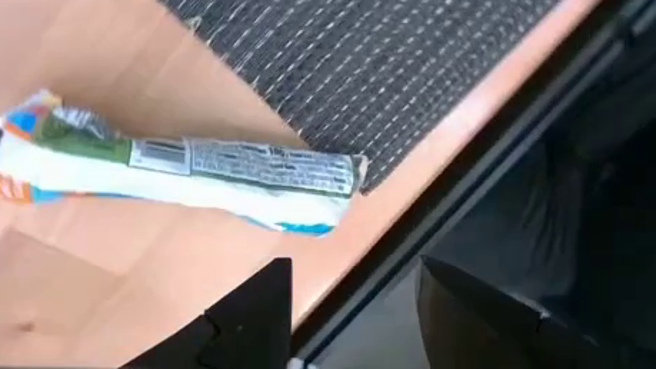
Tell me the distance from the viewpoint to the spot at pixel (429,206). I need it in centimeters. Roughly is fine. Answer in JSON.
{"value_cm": 25}
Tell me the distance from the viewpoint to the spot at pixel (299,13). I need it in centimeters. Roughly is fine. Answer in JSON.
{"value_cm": 17}
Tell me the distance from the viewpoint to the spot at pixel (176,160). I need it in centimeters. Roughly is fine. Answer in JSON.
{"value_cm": 15}
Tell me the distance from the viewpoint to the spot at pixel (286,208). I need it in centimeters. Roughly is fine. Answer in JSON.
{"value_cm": 18}
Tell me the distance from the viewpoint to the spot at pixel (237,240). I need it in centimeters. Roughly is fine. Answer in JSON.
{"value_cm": 20}
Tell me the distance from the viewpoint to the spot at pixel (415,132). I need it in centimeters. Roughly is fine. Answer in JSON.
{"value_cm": 22}
